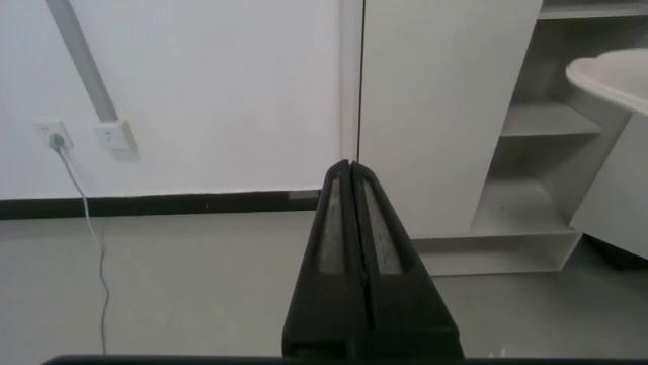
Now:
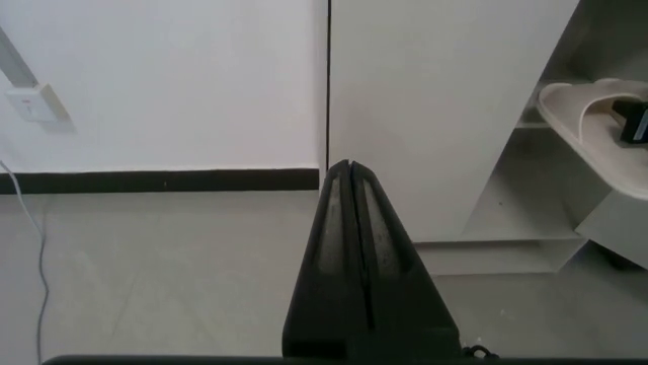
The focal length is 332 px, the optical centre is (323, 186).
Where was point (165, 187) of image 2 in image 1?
[209, 207]
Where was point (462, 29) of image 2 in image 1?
[458, 57]
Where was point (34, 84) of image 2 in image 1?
[116, 119]
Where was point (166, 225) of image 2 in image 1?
[210, 239]
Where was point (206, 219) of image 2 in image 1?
[245, 234]
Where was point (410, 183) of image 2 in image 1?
[426, 180]
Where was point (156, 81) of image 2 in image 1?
[213, 115]
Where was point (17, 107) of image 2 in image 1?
[100, 138]
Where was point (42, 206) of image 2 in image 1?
[101, 226]
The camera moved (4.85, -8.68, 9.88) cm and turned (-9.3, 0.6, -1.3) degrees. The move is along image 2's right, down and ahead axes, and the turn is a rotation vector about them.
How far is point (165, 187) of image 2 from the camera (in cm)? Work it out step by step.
Match in image 1: (209, 207)
Lens distortion: small
Without the rotation = (209, 207) rotated by (9.3, -0.6, 1.3) degrees = (205, 150)
Disparity in x = 205 - 165 = 40 px
Pixels from centre = 205 - 323 = -118 px
Depth = (focal length * move right - pixels from centre * move ahead) / disparity = (332 * 4.85 - (-118) * 9.88) / 40 = (1610.2 - (-1165.84)) / 40 = 2776.04 / 40 = 69.4 cm
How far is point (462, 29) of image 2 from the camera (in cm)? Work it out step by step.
Match in image 1: (458, 57)
Lens distortion: small
Without the rotation = (458, 57) rotated by (9.3, -0.6, 1.3) degrees = (468, -6)
Disparity in y = -6 - 29 = -35 px
Pixels from centre = -6 - 186 = -192 px
Depth = (focal length * move down - pixels from centre * move ahead) / disparity = (332 * (-8.68) - (-192) * 9.88) / (-35) = (-2881.76 - (-1896.96)) / (-35) = -984.8 / (-35) = 28.1 cm
